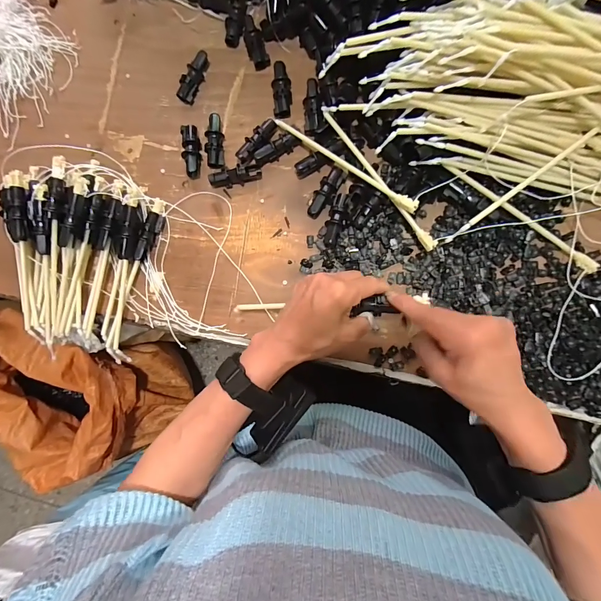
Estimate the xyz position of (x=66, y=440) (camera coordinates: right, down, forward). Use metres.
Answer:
(-0.518, 0.308, 0.729)

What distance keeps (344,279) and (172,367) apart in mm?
650

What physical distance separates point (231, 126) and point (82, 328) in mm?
329

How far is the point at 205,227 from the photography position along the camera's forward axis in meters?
0.434

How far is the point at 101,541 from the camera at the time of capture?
0.236 meters

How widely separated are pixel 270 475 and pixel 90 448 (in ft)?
1.943

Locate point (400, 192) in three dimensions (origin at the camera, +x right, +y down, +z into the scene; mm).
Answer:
(112, -122, 388)

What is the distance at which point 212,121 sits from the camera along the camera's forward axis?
17.15 inches

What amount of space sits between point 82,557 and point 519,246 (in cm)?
49.6

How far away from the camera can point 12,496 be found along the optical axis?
1.060 meters

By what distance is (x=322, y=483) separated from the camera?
0.238 meters

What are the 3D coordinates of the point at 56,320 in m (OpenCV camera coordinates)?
(-0.319, 0.026, 0.429)

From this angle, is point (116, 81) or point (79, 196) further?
point (116, 81)

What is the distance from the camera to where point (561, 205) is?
40.1cm

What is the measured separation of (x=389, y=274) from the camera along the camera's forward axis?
0.416 metres

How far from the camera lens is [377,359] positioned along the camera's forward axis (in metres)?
0.406

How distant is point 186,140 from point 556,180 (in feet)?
1.442

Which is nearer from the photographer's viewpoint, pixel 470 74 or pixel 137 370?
pixel 470 74

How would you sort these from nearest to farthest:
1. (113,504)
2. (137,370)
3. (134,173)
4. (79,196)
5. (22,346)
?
1. (113,504)
2. (79,196)
3. (134,173)
4. (22,346)
5. (137,370)

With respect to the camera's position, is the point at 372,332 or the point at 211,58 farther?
the point at 211,58

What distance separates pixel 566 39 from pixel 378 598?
1.571 feet

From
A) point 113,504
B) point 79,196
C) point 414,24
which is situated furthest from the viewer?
point 79,196

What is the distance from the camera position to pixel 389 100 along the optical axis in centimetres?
37.1
